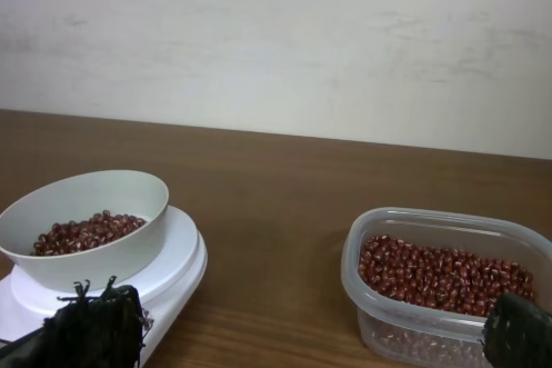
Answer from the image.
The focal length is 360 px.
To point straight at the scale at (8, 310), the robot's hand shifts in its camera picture down.
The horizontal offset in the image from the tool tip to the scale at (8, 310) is 237 mm to the left.
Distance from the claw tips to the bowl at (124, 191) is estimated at 306 mm.
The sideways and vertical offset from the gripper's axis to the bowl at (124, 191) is 186 mm to the left and 84 mm down.
